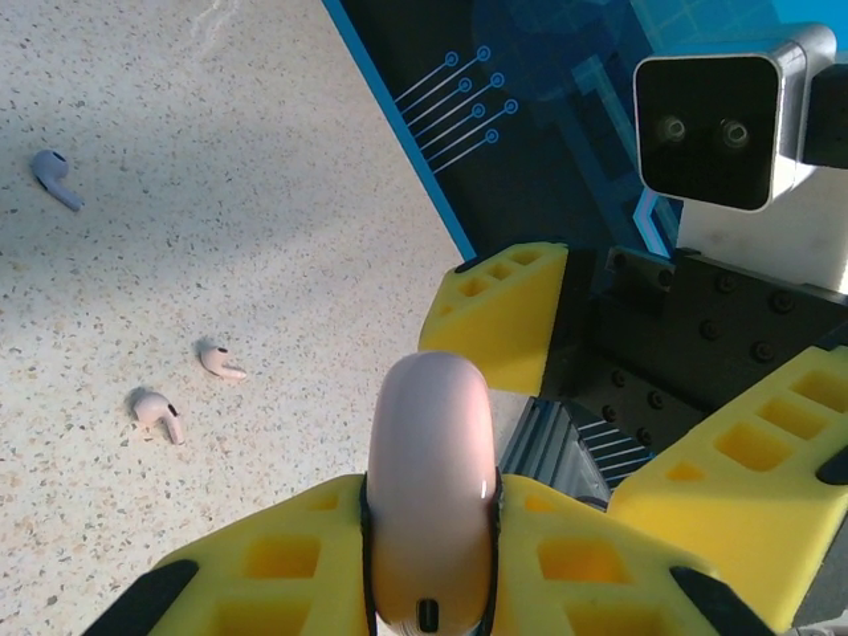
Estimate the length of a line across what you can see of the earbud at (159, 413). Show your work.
Real span: about 2.5 cm
Endpoints: (137, 401), (181, 426)
Span in pixels = sqrt((181 - 137)^2 + (426 - 401)^2) = 51 px
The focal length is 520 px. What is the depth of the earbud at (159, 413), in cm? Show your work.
Distance from the camera = focal length * real span / span in pixels = 520 * 2.5 / 51 = 25.5 cm
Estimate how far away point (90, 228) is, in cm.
28.7
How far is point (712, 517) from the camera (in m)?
0.092
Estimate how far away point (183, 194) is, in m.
0.347
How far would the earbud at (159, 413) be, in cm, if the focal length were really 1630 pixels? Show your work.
Distance from the camera = focal length * real span / span in pixels = 1630 * 2.5 / 51 = 79.9 cm
